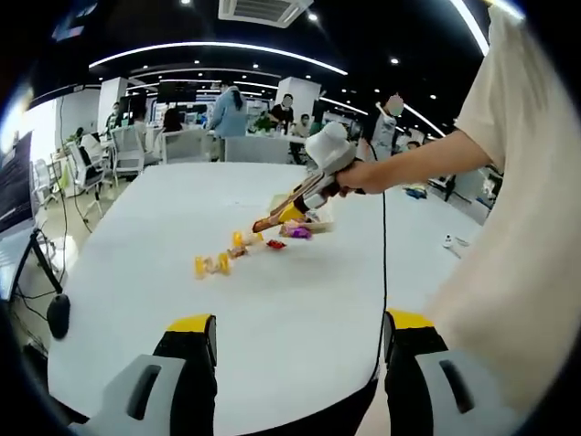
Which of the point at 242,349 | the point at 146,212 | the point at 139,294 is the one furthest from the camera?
the point at 146,212

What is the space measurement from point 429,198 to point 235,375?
5.588 feet

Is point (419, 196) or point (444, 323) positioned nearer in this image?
point (444, 323)

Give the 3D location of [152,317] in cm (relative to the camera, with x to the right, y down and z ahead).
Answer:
(-22.6, 15.8, 22.4)

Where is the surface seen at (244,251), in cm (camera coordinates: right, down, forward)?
(-10.2, 7.5, 41.9)

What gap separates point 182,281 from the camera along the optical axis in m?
0.308

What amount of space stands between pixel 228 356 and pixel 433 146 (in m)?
0.440

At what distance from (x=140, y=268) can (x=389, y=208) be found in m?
0.964

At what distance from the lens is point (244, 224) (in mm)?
524

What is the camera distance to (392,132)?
4.803 feet

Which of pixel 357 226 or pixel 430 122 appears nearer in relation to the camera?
pixel 357 226

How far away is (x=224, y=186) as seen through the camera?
751 mm

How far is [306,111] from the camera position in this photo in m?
5.245

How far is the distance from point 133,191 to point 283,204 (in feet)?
2.174

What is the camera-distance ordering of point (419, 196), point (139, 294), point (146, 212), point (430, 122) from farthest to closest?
point (430, 122)
point (419, 196)
point (146, 212)
point (139, 294)

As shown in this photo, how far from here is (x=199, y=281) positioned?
12.64 inches

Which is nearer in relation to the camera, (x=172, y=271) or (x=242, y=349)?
(x=242, y=349)

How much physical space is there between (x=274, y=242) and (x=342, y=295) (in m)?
0.197

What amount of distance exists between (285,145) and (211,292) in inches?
50.98

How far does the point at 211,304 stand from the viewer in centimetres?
28.3

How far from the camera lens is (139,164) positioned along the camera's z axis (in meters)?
1.557

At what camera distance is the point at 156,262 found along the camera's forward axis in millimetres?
329

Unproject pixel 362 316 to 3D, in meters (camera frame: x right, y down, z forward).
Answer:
(0.132, 0.181, 0.306)
